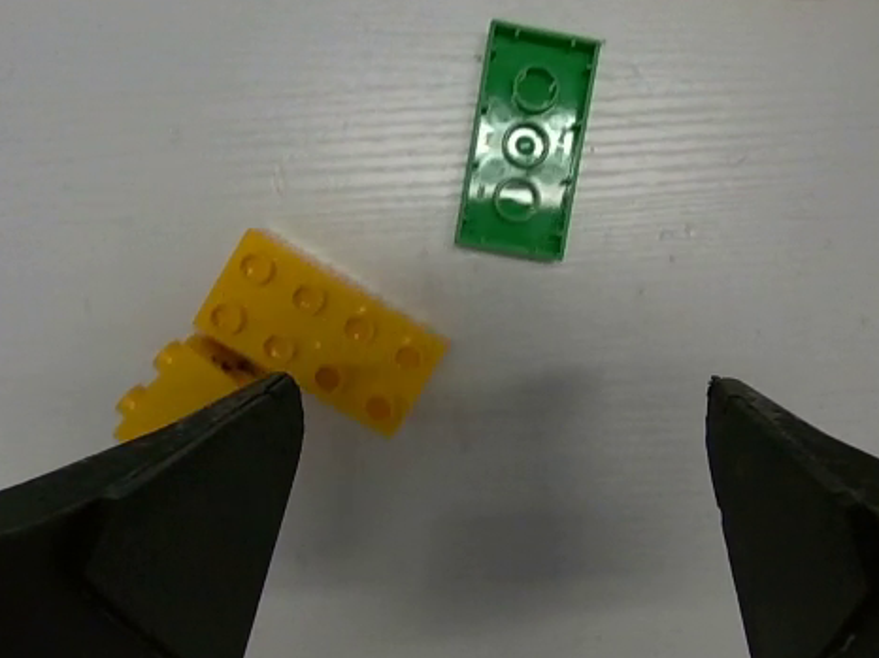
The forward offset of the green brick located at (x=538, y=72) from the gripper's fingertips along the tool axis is 106 millimeters.
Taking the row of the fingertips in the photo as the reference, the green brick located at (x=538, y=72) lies above it.
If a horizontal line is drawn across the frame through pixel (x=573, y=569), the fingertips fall above it.
